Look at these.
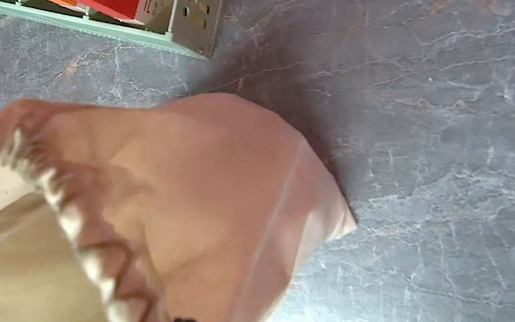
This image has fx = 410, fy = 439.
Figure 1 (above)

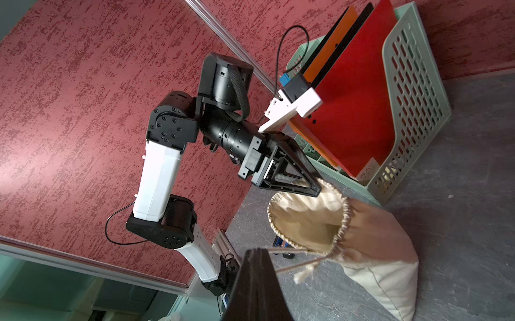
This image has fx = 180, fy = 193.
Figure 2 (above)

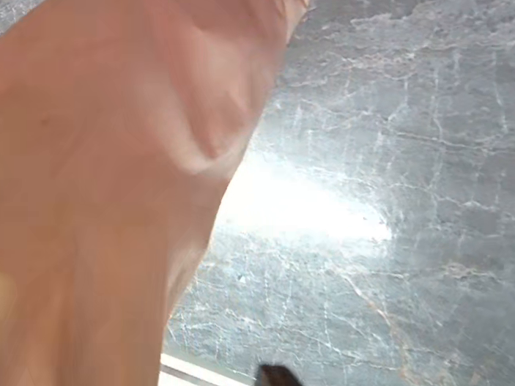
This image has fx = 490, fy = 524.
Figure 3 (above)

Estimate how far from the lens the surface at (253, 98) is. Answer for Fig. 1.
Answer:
376 millimeters
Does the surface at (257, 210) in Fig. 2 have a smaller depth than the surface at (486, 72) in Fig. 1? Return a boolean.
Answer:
false
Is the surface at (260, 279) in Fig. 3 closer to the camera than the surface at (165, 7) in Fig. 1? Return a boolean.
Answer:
false
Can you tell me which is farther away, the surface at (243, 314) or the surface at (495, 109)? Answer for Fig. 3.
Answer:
the surface at (243, 314)
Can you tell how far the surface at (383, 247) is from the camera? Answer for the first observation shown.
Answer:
361 millimeters
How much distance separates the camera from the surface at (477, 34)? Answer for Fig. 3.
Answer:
302 millimeters
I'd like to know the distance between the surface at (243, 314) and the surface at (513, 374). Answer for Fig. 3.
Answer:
162 millimeters
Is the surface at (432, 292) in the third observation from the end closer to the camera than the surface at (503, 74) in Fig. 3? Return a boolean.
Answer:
false
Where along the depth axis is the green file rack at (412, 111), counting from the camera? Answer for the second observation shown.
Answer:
367 millimeters
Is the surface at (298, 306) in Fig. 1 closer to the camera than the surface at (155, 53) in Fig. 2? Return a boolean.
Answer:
true
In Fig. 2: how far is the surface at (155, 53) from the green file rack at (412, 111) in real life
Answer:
832 millimeters
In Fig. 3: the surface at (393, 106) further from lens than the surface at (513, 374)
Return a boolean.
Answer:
false
